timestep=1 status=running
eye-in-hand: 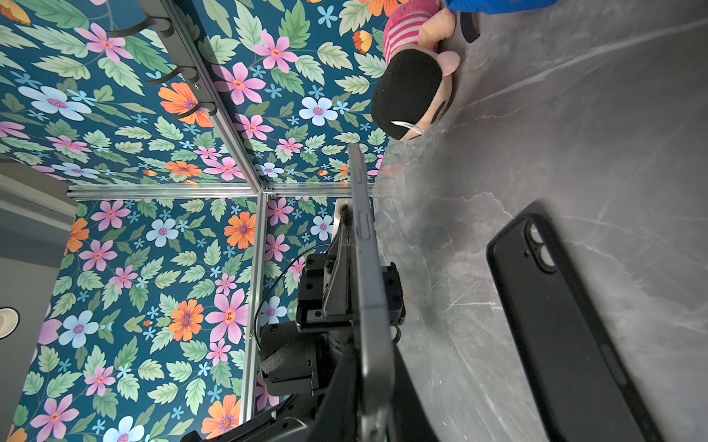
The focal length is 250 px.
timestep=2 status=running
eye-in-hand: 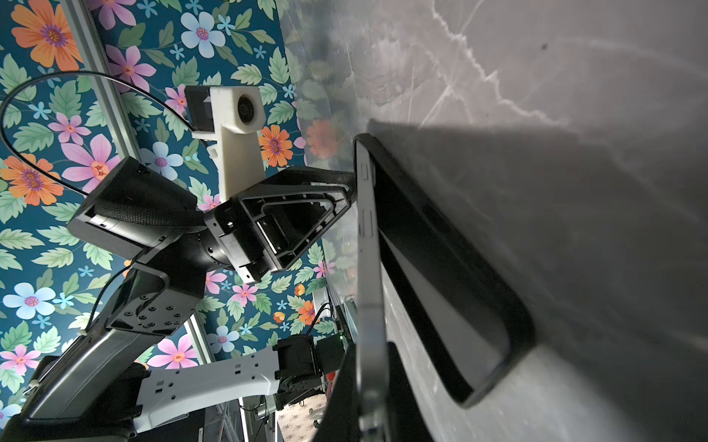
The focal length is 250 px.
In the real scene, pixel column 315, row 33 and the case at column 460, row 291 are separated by 292 millimeters, point to point.
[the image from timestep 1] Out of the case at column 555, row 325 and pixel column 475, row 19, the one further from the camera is pixel column 475, row 19.
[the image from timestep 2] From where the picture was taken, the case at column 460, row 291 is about 99 millimeters away.
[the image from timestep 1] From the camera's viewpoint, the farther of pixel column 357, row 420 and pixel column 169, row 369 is pixel column 169, row 369.
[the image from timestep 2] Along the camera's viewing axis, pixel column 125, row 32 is 542 millimeters out.
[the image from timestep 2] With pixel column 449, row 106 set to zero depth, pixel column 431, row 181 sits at 21 millimeters.
